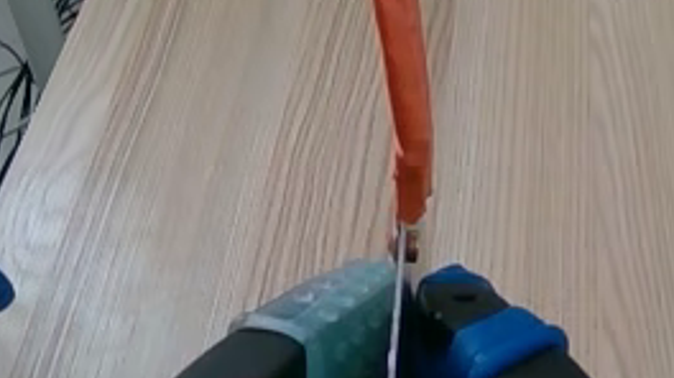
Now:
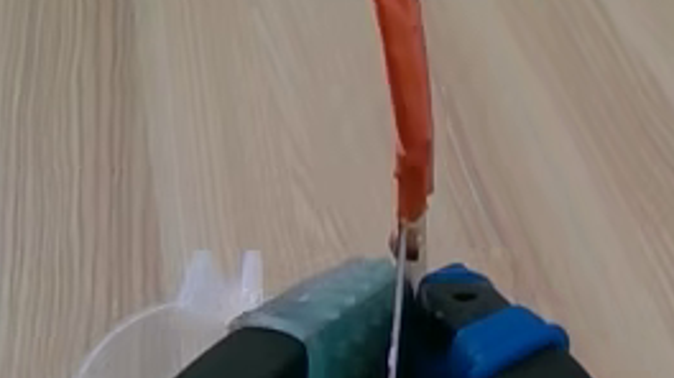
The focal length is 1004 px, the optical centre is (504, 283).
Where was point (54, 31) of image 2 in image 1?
[355, 49]
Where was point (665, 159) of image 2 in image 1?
out of view
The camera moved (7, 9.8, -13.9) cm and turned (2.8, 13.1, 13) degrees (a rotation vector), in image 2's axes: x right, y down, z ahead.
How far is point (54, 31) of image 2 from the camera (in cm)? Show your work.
In image 1: (355, 49)
Lens distortion: small
With the camera's turn undone = (355, 49) rotated by (-2.8, -13.1, -13) degrees = (65, 154)
Parallax in y = 154 - 31 = 123 px
Pixels from centre = 154 - 283 = -129 px
Depth = (focal length × move down - pixels from centre × move ahead) / parallax = (1004 × 9.8 - (-129) × (-13.9)) / 123 = (9839.2 - 1793.1) / 123 = 8046.1 / 123 = 65.4 cm
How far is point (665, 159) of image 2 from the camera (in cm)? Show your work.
In image 1: out of view, so can't triangulate
Depth by eye ≈ 61.0 cm
